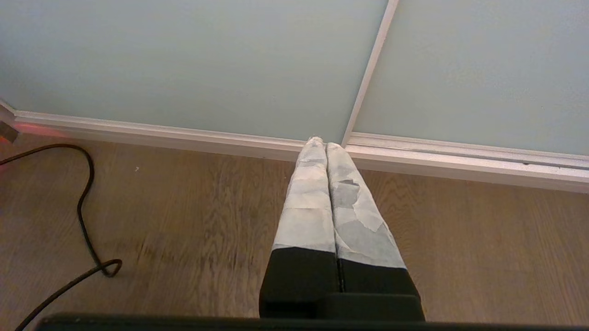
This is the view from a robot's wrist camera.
Which object has the greater depth, the surface at [404, 44] or the wood-grain floor at [183, 220]?
the wood-grain floor at [183, 220]

Find the distance between the surface at [553, 313] and the camera. Round it. Don't use digits.
sixty-nine centimetres

The surface at [503, 262]: more than 43 centimetres from the lens or not? Write 1 for yes and 0 for no.
1

What distance is the surface at [381, 196] from the camera at? Round it. Don't use digits.
seventy-nine centimetres

So how far away from us is the surface at [306, 59] in this picture? Round it. Don't use digits.
fifty centimetres

Could you figure out which of the surface at [482, 111] and the surface at [436, 260] is farther away?
the surface at [436, 260]

How far would I have to move to get from the surface at [381, 196] to the wood-grain floor at [183, 220] in a straight line? Round it. Don't use digits.
fifty-two centimetres

